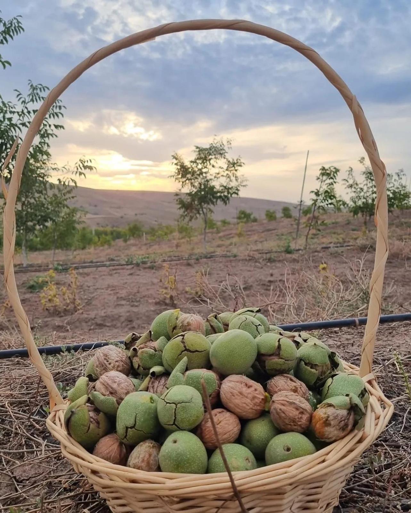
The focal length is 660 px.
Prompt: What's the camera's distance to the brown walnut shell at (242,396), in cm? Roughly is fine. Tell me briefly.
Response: Measured from the camera, the brown walnut shell at (242,396) is 63 cm away.

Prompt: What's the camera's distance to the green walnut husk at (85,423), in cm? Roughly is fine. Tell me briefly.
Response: Measured from the camera, the green walnut husk at (85,423) is 63 cm away.

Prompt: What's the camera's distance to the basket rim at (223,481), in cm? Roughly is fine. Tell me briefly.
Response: Measured from the camera, the basket rim at (223,481) is 57 cm away.

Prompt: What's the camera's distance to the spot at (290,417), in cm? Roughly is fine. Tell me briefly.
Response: Measured from the camera, the spot at (290,417) is 61 cm away.

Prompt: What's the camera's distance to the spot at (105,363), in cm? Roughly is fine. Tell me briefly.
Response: Measured from the camera, the spot at (105,363) is 69 cm away.

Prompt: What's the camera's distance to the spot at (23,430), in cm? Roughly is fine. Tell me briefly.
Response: Measured from the camera, the spot at (23,430) is 79 cm away.

